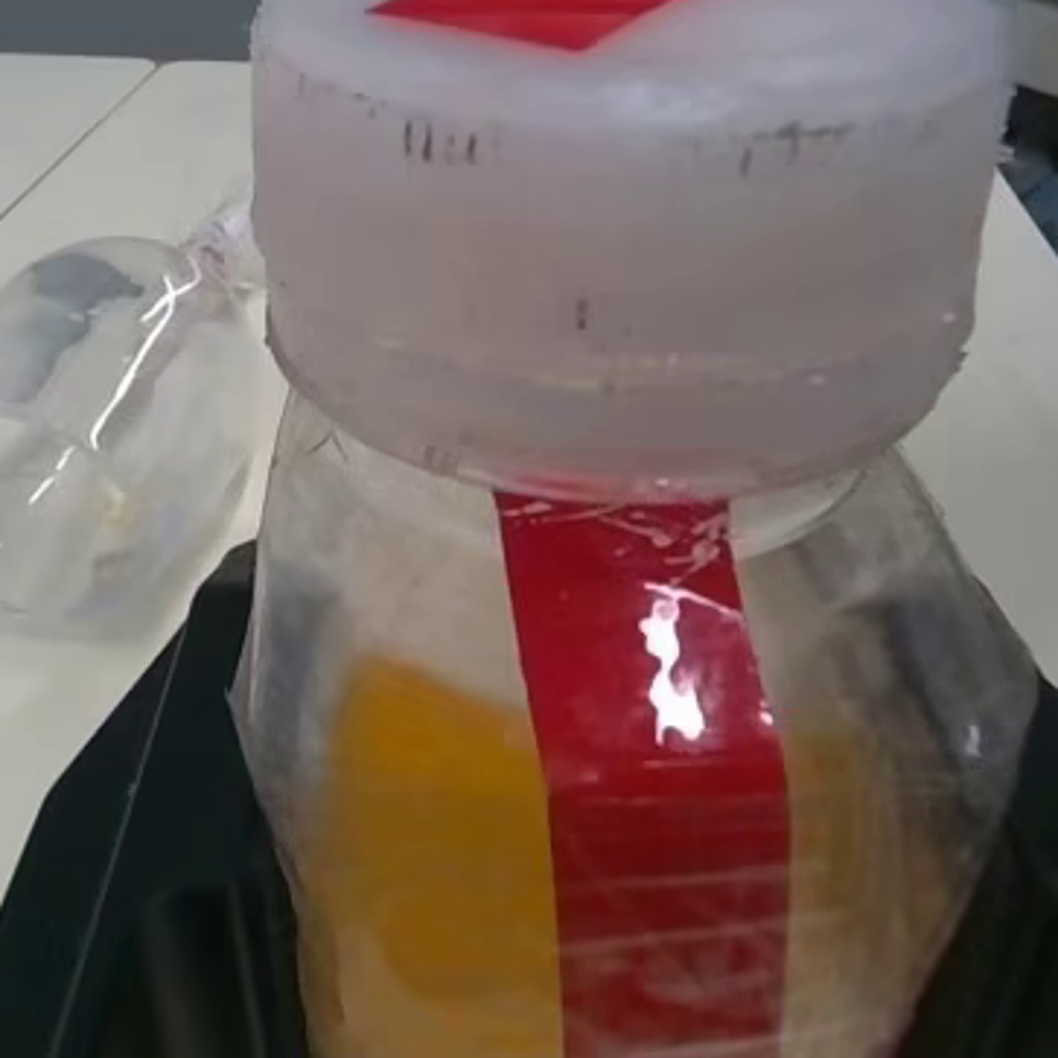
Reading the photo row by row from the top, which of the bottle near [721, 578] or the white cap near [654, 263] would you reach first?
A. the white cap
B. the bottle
A
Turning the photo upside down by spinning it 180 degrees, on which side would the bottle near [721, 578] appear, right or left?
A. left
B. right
A
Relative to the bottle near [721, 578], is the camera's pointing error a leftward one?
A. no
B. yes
B
